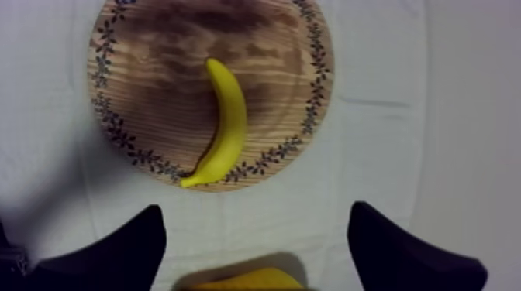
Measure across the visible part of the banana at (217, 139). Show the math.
True size ≈ 12.7 cm
Endpoints: (208, 184), (232, 73)
Apparent size = √((232 − 208)² + (184 − 73)²) = 114 px
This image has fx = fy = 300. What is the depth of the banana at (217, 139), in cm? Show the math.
Distance = focal length × true size / apparent size = 300 × 12.7 / 114 = 33.4 cm
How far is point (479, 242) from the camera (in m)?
0.398
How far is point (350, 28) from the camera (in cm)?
38.9
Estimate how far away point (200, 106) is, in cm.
34.0
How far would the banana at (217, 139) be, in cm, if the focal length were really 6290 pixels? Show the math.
Distance = focal length × true size / apparent size = 6290 × 12.7 / 114 = 700.7 cm
